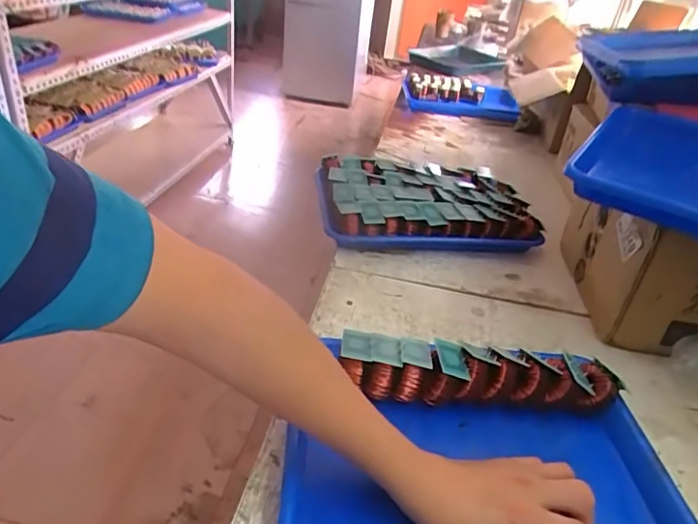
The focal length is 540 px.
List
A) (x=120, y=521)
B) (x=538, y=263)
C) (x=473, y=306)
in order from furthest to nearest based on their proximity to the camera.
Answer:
1. (x=120, y=521)
2. (x=538, y=263)
3. (x=473, y=306)

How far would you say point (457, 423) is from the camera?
0.52 metres

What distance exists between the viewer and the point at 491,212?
825 millimetres

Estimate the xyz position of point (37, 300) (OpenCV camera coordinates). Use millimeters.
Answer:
(-175, 21, 301)

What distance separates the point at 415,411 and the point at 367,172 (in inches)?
18.75

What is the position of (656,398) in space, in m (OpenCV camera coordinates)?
(0.334, 0.148, 0.584)

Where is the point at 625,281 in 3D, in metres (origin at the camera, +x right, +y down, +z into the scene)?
(0.330, 0.024, 0.643)

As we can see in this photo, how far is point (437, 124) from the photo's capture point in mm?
1379

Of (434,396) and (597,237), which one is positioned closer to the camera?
(434,396)

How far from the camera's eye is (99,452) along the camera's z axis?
4.298 ft

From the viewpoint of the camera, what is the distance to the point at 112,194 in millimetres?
321

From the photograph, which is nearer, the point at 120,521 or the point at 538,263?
the point at 538,263

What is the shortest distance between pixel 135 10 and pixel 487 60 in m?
1.52

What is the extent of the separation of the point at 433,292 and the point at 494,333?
0.10m

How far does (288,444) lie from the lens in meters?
0.46

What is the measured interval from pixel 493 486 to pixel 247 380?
198 millimetres

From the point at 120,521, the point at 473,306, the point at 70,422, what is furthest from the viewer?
the point at 70,422

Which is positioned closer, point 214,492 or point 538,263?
point 538,263

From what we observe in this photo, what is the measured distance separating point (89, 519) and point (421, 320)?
95.1cm

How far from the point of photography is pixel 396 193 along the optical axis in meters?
0.84

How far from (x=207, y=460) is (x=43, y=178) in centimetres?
118.2

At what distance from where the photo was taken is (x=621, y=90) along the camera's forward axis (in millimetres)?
881

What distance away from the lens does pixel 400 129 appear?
1.32m
